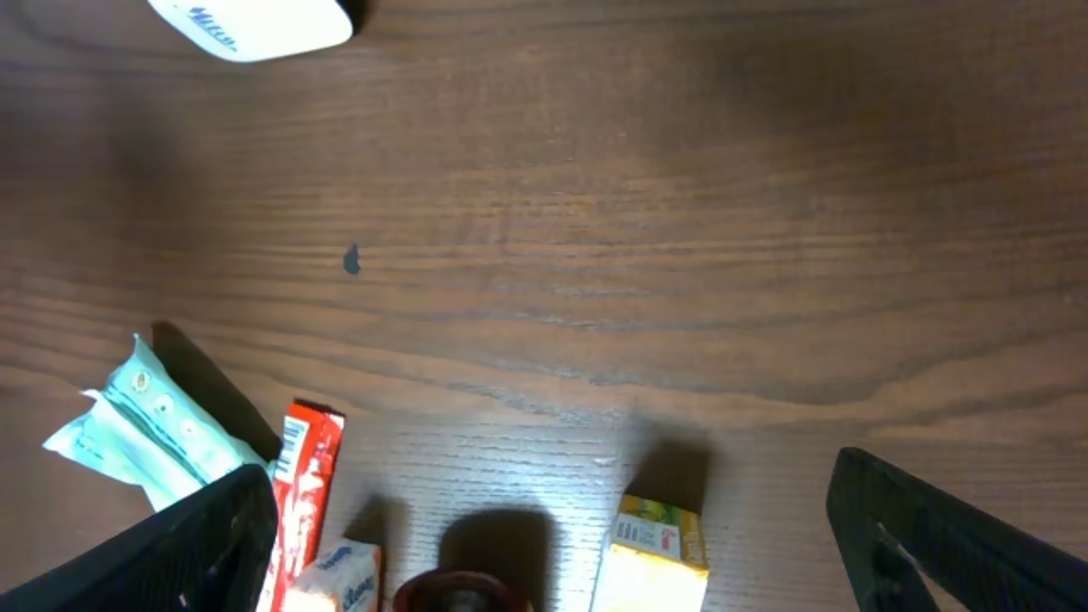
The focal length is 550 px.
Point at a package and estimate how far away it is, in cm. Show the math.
Location: (655, 572)
Endpoints: (602, 551), (707, 572)
Size in the image = sqrt((707 - 602)**2 + (572 - 551)**2) = 107 px
Actual size ~ 4.0 cm
Distance from the camera = focal length * actual size / size in the image = 550 * 4.0 / 107 = 20.6 cm
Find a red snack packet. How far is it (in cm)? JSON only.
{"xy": [311, 425], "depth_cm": 29.8}
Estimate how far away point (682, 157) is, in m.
0.259
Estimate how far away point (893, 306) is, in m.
0.239
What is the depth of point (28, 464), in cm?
34.8
